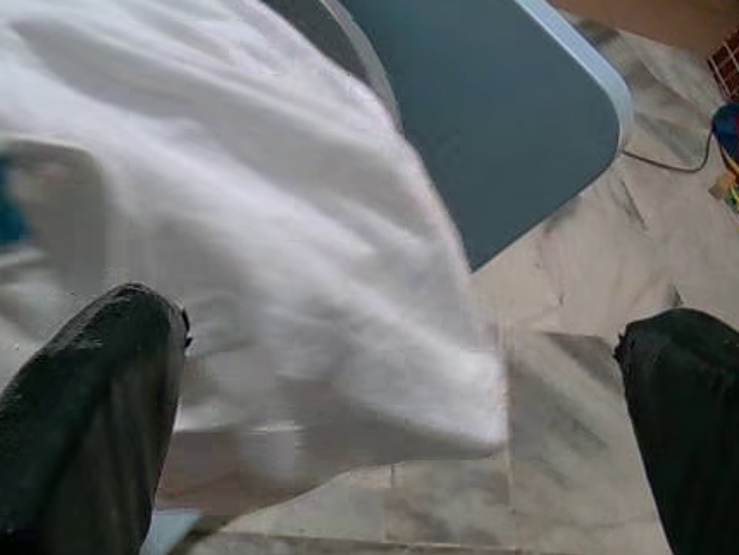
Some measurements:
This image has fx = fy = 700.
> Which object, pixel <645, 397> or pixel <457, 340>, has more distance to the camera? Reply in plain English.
I think pixel <457, 340>.
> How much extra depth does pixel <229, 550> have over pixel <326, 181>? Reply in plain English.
0.593 meters.
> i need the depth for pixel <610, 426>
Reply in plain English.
1.137 meters or so.
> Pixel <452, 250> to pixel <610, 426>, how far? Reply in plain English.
Somewhere around 1.013 meters.
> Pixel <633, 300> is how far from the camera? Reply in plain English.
That's 1.325 meters.
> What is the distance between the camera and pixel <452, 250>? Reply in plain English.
Close to 0.230 meters.
